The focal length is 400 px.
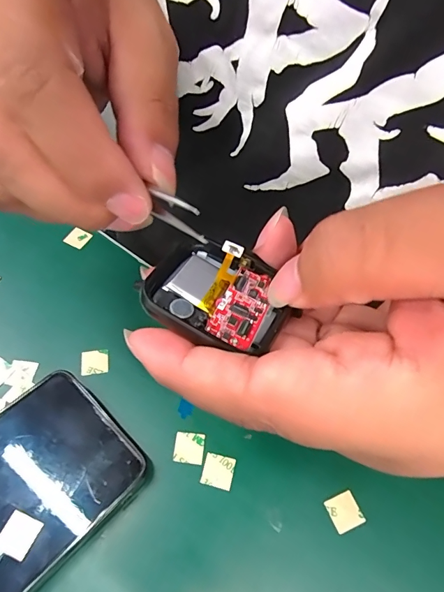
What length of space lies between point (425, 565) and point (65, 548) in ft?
0.545

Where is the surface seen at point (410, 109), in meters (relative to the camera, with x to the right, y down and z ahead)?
(0.074, -0.073, 0.158)

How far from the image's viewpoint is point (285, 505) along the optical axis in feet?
0.659

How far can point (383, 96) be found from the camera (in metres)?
0.158

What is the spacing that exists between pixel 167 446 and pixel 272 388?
137mm

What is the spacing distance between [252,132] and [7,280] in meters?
0.188

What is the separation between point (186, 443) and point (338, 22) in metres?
0.203

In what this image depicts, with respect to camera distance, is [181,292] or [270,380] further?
[181,292]

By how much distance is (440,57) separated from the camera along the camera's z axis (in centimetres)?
14.3

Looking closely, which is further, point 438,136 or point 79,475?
point 79,475

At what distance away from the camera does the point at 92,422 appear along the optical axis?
0.689ft

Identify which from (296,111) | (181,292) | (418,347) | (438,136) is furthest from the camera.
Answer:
(296,111)

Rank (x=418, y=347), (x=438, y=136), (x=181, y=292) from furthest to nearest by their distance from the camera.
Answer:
(x=438, y=136) → (x=181, y=292) → (x=418, y=347)

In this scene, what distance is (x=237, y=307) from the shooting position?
12.7 cm

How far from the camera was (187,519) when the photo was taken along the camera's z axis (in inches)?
7.74

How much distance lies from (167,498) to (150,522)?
13 millimetres

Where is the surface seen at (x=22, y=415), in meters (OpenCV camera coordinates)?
(-0.103, 0.062, 0.208)

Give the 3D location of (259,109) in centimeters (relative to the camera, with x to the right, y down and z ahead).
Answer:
(1.8, -9.1, 19.7)

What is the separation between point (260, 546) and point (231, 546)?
0.014m

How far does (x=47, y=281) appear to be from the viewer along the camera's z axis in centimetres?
27.8

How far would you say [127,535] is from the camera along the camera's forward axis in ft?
0.626

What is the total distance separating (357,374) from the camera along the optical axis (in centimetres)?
9.2

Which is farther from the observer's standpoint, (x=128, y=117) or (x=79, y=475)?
(x=79, y=475)
